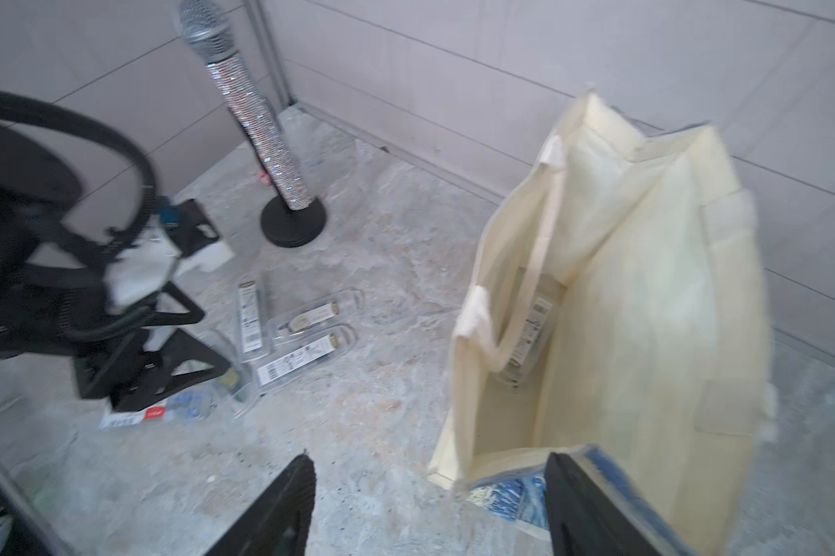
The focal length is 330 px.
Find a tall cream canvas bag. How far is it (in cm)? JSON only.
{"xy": [636, 276], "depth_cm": 34.0}
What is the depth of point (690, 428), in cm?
22.5
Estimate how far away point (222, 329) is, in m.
0.50
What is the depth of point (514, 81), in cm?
47.9
